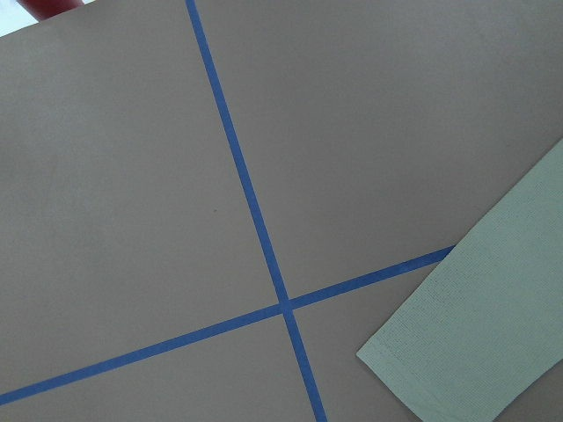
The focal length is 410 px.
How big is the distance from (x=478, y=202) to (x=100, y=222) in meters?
0.382

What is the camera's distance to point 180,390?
393 millimetres

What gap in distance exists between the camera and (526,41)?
0.418 m

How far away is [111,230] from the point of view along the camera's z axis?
42.6 centimetres

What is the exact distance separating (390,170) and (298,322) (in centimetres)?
17.5

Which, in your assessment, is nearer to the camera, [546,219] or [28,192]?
[546,219]

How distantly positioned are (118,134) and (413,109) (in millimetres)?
312

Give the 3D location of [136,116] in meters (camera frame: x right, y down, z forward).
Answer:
(-0.158, -0.105, 0.444)

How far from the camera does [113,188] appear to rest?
1.421 ft

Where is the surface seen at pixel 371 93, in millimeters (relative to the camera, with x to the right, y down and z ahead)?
(93, -124, 424)

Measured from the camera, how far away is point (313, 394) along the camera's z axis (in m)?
0.382

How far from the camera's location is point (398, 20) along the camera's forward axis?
0.435 m

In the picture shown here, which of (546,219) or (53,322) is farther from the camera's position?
(53,322)

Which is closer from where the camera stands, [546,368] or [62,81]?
[546,368]

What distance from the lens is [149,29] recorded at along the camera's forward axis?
460 mm

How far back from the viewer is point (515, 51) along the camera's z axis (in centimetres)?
41.8

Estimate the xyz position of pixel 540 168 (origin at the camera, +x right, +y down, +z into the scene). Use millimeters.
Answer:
(250, -44, 395)

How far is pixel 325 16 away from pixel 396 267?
27.8 centimetres

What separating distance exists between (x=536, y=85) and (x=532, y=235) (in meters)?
0.152

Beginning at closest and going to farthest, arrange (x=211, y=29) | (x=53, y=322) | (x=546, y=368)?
(x=546, y=368) < (x=53, y=322) < (x=211, y=29)

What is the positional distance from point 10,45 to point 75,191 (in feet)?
0.661

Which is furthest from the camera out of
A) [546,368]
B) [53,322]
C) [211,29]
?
[211,29]

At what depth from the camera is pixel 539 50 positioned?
0.415 meters
